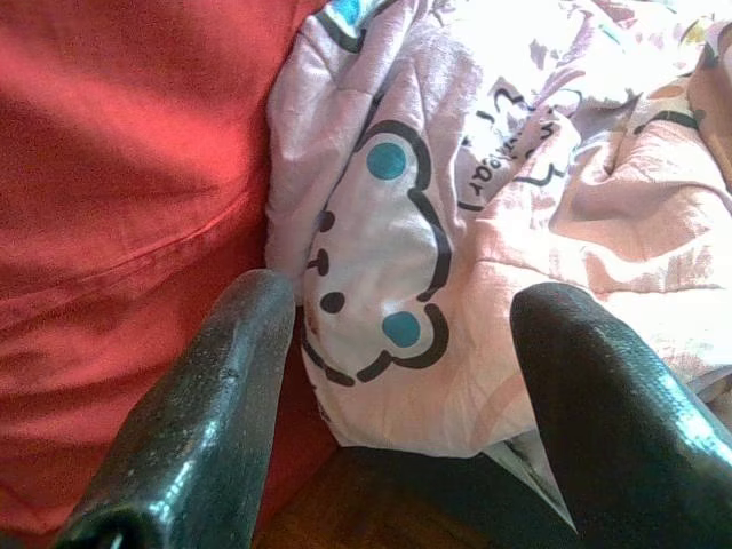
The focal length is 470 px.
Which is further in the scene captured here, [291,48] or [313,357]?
[313,357]

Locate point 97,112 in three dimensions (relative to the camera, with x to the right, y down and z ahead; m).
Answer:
(-0.111, -0.067, 0.190)

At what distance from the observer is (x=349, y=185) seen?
0.338 m

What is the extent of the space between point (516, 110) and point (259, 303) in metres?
0.328

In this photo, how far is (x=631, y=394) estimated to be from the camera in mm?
63

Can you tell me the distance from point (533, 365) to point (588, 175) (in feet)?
0.878

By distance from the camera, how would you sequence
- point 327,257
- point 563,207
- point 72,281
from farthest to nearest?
1. point 327,257
2. point 563,207
3. point 72,281

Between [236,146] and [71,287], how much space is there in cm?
12.8

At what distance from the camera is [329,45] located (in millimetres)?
326

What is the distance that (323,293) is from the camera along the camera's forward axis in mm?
363

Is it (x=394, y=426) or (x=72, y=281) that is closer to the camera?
(x=72, y=281)

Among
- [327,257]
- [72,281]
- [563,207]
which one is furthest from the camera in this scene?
[327,257]

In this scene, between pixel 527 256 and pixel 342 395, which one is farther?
pixel 342 395

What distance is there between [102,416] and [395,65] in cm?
31.7

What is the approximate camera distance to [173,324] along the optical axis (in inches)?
12.99

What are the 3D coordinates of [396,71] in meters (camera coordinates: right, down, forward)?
(0.021, -0.145, 0.332)

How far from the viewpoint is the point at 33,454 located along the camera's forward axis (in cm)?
28.6

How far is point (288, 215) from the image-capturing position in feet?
1.199

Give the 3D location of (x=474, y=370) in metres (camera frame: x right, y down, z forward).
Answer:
(0.059, 0.053, 0.255)

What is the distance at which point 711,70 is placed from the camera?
1.047ft

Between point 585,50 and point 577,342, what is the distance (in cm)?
39.9

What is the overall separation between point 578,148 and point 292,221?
8.88 inches

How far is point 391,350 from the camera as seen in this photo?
0.340 meters
